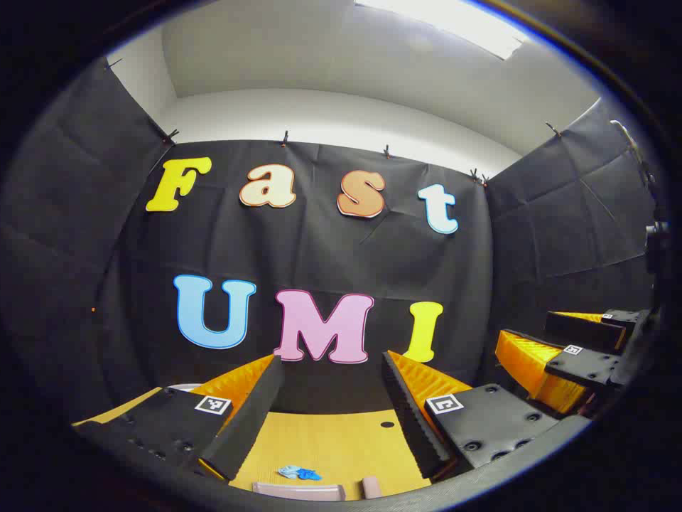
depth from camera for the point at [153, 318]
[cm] 49.6
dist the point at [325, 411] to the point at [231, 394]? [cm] 64.0
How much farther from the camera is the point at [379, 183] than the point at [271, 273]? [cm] 11.9
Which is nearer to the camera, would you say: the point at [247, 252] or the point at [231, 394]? point at [231, 394]
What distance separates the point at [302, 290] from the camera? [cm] 59.1
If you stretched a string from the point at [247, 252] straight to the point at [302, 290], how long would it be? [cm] 19.0
